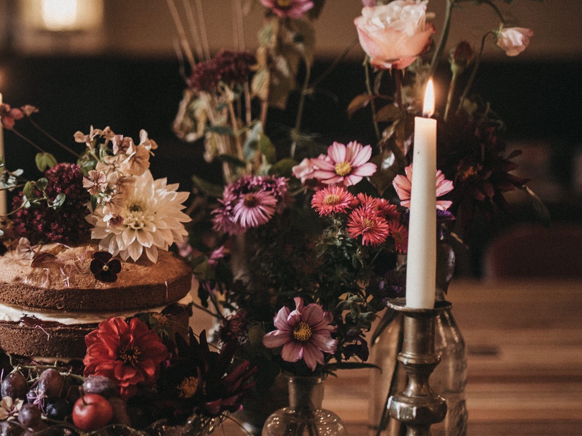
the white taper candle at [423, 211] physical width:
1.9 centimetres.
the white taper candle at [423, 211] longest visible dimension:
17.6 centimetres.
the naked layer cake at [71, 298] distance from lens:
114.2 centimetres.
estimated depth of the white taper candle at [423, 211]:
105.5 centimetres.
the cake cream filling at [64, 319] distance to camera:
114.8 centimetres.
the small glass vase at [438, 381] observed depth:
118.4 centimetres.
